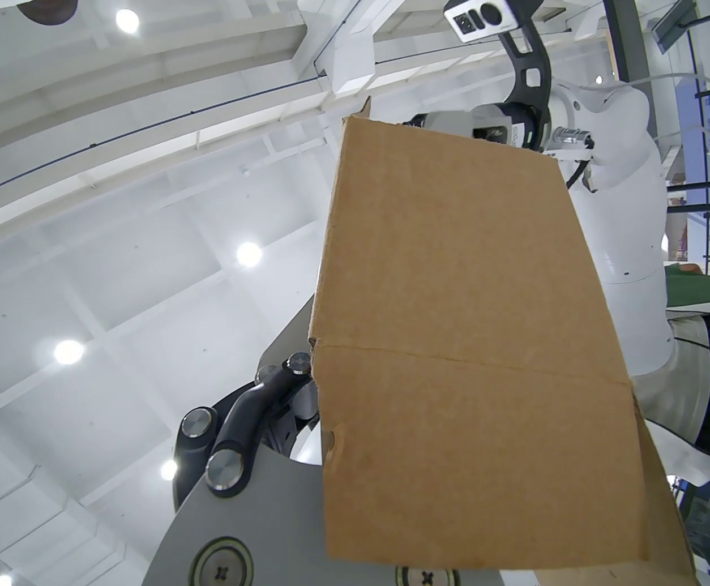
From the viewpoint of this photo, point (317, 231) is 139.1in away.
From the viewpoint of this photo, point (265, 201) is 128.1in away.
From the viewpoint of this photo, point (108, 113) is 88.1in away.
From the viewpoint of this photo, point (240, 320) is 133.0in away.
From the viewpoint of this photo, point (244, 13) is 98.4in away.
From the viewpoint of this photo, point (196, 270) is 121.9in away.
